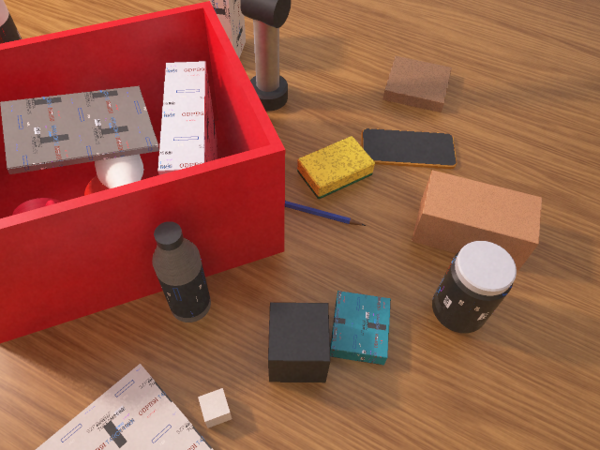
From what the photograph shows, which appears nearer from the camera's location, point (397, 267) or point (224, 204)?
point (224, 204)

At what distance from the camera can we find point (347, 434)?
24.98 inches

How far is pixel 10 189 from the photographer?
2.691 feet

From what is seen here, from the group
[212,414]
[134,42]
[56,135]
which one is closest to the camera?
[212,414]

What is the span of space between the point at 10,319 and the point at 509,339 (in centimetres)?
64.0

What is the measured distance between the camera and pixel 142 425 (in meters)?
0.614

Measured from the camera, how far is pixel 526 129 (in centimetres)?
93.0

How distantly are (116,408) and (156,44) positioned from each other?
0.493 meters

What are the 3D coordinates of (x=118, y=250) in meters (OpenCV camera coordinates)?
(-0.215, 0.030, 0.624)

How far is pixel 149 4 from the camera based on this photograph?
1.105m

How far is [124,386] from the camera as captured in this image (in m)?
0.638

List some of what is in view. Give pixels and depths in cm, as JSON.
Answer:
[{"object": "block", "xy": [215, 408], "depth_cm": 61.7}, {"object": "box", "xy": [298, 342], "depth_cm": 61.6}]

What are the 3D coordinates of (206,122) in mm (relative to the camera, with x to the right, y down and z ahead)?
(-126, -138, 711)

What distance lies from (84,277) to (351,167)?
419 millimetres

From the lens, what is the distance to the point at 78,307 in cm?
68.6

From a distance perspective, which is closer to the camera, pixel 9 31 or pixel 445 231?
pixel 445 231

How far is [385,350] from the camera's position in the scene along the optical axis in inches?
26.23

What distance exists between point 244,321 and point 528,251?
15.70 inches
